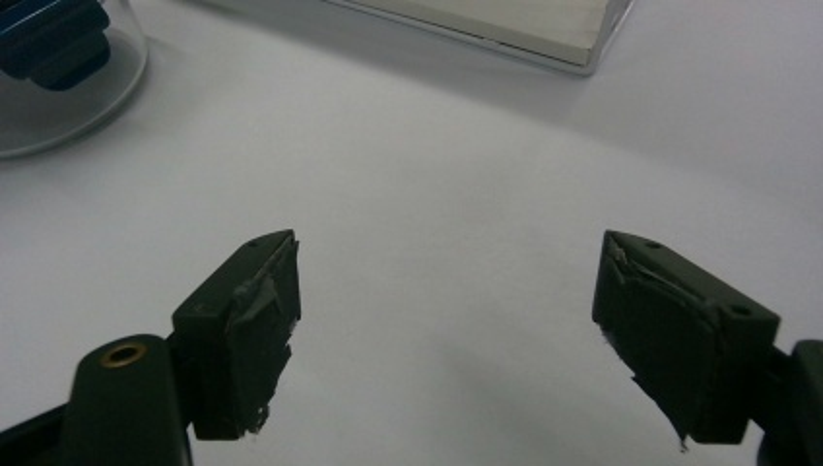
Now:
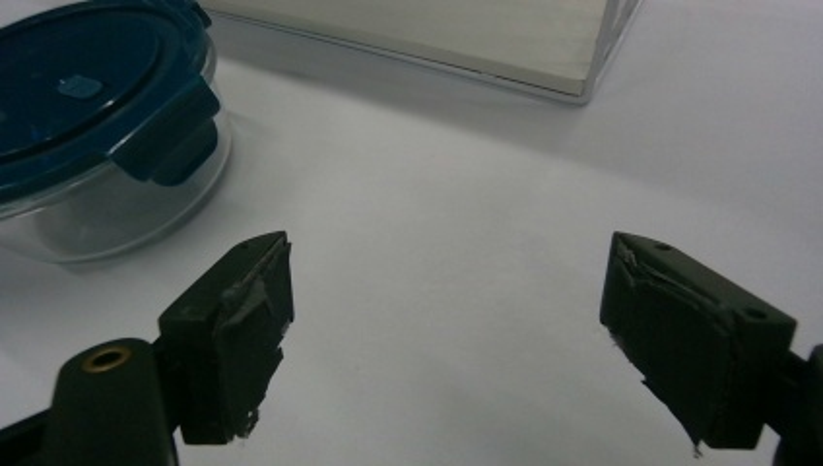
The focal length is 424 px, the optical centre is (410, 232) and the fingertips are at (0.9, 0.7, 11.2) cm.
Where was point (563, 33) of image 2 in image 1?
[570, 2]
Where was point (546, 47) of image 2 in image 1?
[552, 14]
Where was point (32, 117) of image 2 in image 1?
out of view
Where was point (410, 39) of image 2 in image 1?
[409, 0]
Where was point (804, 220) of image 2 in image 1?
[806, 200]
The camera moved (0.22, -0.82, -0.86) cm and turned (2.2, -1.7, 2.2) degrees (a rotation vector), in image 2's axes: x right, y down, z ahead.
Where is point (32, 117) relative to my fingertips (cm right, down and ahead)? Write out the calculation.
Same point in image 1: out of view, so can't triangulate
Depth ≈ 16.6 cm
Right of the camera ≈ -15.0 cm
Down from the camera ≈ -4.6 cm
Offset = (right, down, depth) - fingertips = (-15.0, -4.6, 16.6) - (0.9, 0.7, 11.2) = (-15.9, -5.3, 5.4) cm
Would closing now pinch that exact spot? no
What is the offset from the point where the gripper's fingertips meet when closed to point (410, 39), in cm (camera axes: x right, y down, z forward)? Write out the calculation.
Same point in image 1: (409, 0)
Lens distortion: small, but the shift is too small to rely on once the turn is undone
Depth ≈ 26.6 cm
Right of the camera = (x - centre x) * depth / focal length = (410 - 410) * 26.6 / 424 = 0.0 cm
Down from the camera = (y - centre y) * depth / focal length = (39 - 232) * 26.6 / 424 = -12.1 cm
Offset = (right, down, depth) - fingertips = (0.0, -12.1, 26.6) - (0.9, 0.7, 11.2) = (-0.9, -12.8, 15.4) cm
Would closing now pinch that exact spot? no
